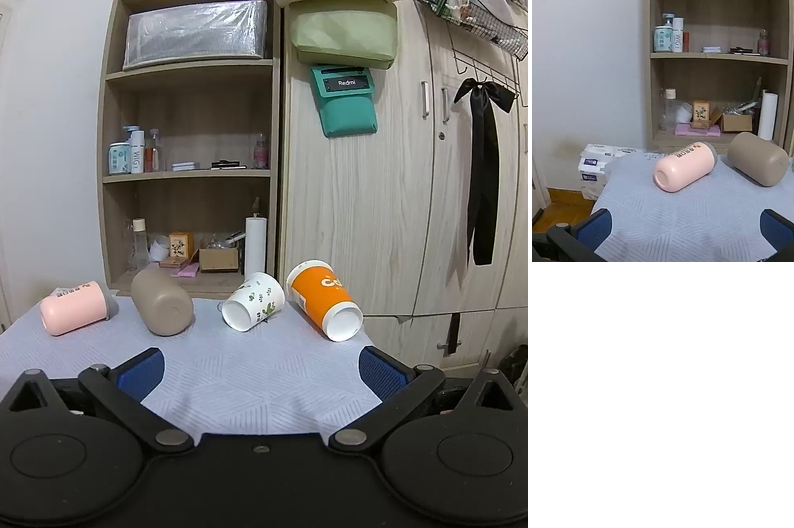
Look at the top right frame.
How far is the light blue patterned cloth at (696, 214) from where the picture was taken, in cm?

33.8 cm

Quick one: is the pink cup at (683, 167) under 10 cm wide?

yes

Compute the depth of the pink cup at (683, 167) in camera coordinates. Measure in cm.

37.6 cm

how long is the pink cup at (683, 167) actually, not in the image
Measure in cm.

12.3 cm

